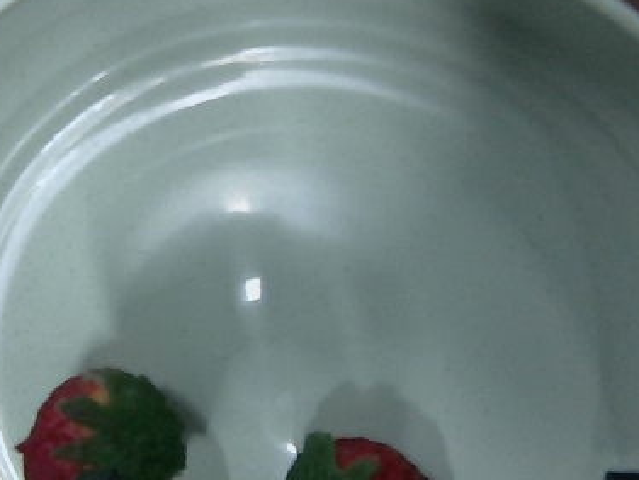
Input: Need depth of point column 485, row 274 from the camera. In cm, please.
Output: Estimated at 16.8 cm.
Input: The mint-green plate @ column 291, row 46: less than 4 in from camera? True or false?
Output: False
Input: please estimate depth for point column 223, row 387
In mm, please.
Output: Point column 223, row 387 sits about 176 mm away.
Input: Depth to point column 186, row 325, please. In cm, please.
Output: Its depth is about 17.3 cm.
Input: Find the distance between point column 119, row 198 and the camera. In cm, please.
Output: Maybe 16.5 cm.
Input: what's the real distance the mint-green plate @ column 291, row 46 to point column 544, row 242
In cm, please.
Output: About 6.6 cm, straight-line.
